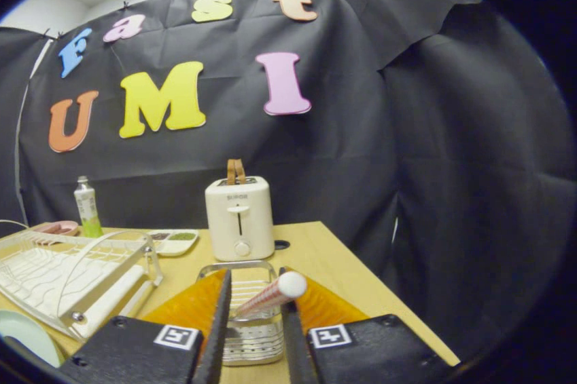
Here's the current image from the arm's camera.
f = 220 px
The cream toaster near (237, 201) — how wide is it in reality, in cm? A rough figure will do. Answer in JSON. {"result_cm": 12}
